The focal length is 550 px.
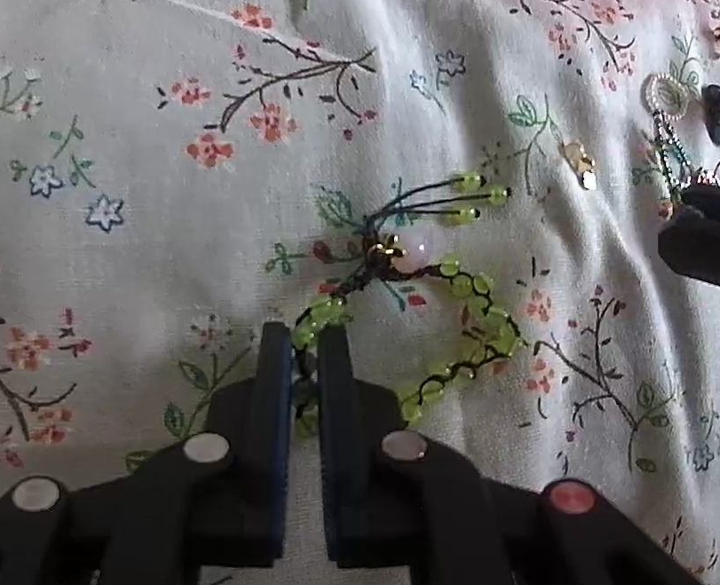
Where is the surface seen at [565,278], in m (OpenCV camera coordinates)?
(0.060, -0.003, 0.152)

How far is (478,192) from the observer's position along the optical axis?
0.495 ft

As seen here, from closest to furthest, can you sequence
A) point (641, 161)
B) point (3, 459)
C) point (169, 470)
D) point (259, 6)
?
1. point (169, 470)
2. point (3, 459)
3. point (259, 6)
4. point (641, 161)

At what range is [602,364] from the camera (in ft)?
0.494

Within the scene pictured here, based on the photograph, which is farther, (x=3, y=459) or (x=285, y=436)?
(x=3, y=459)

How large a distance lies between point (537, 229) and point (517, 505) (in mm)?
95

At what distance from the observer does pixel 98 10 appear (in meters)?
0.131

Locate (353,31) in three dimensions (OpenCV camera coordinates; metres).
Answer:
(-0.001, -0.075, 0.145)

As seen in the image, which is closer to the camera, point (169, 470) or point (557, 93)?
point (169, 470)

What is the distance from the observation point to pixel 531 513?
2.97 inches

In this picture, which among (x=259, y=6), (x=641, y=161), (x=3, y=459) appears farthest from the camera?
(x=641, y=161)

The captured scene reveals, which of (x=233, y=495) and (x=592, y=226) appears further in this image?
(x=592, y=226)

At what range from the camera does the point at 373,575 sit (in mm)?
127

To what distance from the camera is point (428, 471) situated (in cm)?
7.9

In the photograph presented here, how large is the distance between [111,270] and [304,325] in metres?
0.050

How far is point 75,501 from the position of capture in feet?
0.231

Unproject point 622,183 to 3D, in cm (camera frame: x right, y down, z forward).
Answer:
(8.8, -3.3, 16.3)

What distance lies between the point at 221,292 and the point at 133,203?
32 millimetres

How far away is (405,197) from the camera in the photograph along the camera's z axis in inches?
5.71

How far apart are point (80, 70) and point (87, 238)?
0.049m

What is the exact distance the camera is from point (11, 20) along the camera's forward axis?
0.127 m

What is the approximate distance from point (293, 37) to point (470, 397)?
111 mm

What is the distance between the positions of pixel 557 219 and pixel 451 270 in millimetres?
39
